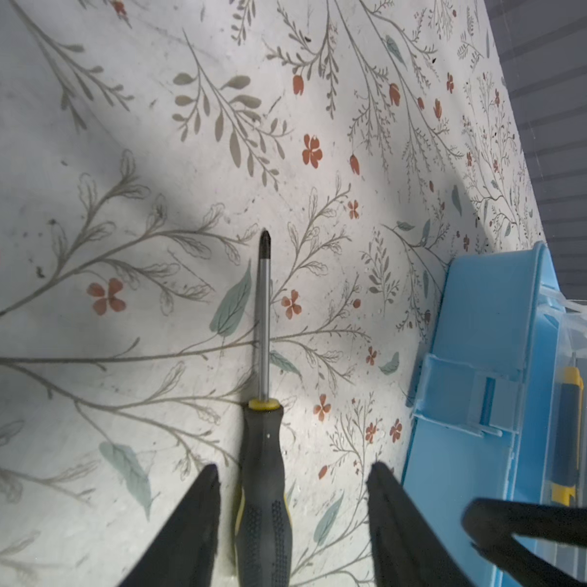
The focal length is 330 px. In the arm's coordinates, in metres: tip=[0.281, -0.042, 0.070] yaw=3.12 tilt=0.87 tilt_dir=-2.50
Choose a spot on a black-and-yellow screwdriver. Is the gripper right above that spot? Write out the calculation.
Black-and-yellow screwdriver: pixel (261, 529)
Going straight down, the gripper lands at: (192, 427)
Error right in the image ≈ 0.021 m
Error up in the image ≈ -0.039 m
Image right, in the arm's axes = (cos(yaw), sin(yaw)) = (cos(3.12), sin(3.12)) = (-1.000, 0.022)
Image up, in the arm's axes = (-sin(yaw), cos(yaw)) = (-0.022, -1.000)
Move = error right · image right + error up · image up = 0.021 · (-1.000, 0.022) + (-0.039) · (-0.022, -1.000) = (-0.020, 0.039) m
New position = tip + move = (0.281, -0.042) + (-0.020, 0.039) = (0.261, -0.003) m
Length of the move = √((-0.020)² + 0.039²) = 0.044 m
Lined up (within 0.02 m)? 0.044 ≥ 0.02, so no
